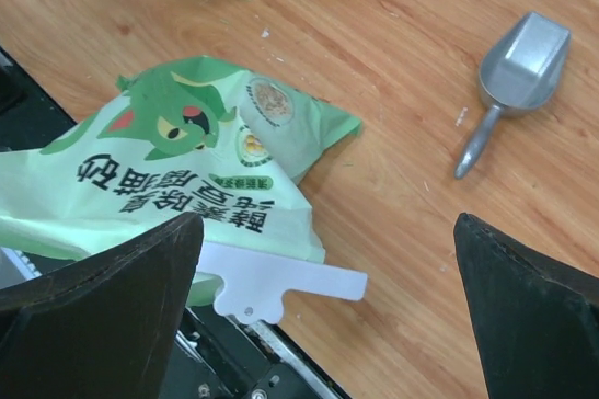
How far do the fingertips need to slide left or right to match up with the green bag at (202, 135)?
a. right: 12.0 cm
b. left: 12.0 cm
b
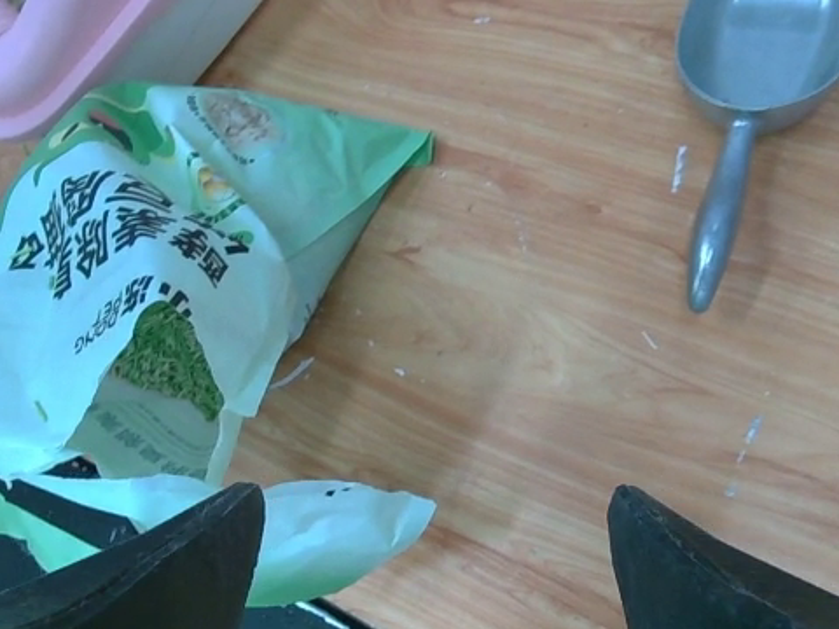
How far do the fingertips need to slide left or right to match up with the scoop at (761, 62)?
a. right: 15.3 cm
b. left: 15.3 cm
a
